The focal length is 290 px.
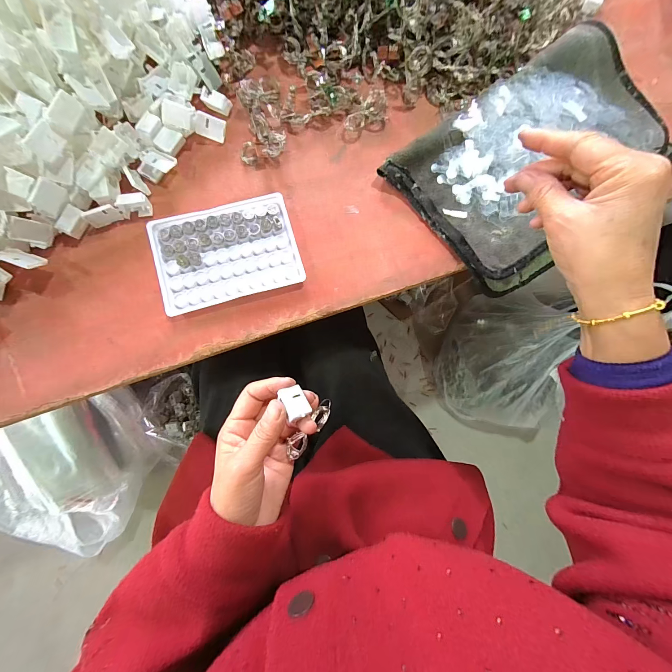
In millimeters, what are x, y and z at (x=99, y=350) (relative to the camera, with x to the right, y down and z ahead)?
(-209, 13, 258)

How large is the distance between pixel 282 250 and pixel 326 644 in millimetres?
295

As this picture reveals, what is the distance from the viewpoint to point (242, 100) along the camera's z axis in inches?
11.51

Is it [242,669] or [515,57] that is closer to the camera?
[242,669]

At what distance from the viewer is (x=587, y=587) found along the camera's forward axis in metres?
0.21

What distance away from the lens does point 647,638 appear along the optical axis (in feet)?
0.56

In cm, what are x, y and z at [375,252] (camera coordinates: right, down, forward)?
(3.9, -8.4, 29.3)

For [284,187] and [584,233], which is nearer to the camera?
[584,233]

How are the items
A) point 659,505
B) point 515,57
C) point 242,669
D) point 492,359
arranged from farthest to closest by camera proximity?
point 492,359
point 515,57
point 659,505
point 242,669

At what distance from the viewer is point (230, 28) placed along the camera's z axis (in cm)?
29.6

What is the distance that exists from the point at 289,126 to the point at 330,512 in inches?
15.82

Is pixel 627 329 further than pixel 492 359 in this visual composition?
No

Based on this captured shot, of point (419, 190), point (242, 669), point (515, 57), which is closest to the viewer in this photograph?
point (242, 669)

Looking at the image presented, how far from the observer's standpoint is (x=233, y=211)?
281 mm

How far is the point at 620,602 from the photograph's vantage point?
0.647 ft

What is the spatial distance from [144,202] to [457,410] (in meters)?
0.79

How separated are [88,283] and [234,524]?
249 mm

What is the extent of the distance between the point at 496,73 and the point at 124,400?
79.9cm

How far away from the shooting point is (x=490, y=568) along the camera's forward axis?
19.3 centimetres

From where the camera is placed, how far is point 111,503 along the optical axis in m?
0.58

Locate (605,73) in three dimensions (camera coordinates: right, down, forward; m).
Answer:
(0.302, -0.293, 0.326)

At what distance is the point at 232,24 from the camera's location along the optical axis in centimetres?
29.4

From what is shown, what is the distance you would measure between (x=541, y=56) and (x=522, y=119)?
0.277 feet
